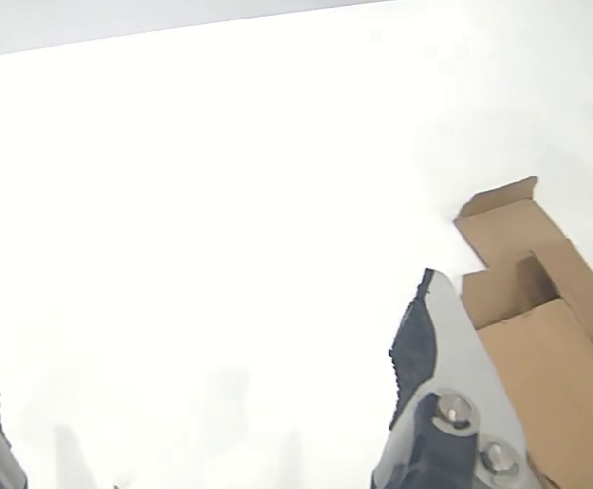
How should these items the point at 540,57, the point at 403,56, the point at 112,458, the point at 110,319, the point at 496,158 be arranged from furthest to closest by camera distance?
the point at 540,57
the point at 403,56
the point at 496,158
the point at 110,319
the point at 112,458

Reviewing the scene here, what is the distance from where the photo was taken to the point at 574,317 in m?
0.320

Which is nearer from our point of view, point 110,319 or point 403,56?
point 110,319

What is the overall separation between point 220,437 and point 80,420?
0.244ft

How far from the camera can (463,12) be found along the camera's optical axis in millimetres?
545

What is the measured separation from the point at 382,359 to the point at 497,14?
44.8 cm

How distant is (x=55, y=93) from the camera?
32.9 cm

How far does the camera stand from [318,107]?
1.309ft

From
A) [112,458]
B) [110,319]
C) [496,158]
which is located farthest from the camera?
[496,158]

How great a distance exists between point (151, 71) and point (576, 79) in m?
0.429

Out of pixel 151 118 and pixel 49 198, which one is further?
pixel 151 118

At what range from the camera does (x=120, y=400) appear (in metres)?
0.234

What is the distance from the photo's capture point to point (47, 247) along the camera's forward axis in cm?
26.4

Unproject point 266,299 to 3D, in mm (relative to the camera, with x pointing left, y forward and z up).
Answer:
(19, 292, -34)

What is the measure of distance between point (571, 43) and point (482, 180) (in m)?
0.279

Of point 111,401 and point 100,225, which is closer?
point 111,401

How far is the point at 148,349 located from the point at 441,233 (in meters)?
0.226

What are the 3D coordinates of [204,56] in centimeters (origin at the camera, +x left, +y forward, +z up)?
(7.7, 39.5, 16.1)

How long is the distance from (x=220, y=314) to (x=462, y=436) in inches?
8.27

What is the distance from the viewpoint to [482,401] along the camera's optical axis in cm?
9.4

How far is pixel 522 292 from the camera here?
0.340 meters

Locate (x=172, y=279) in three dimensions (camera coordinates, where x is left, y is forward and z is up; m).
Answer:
(0.075, 0.280, -0.021)

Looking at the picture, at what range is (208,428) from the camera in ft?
0.794
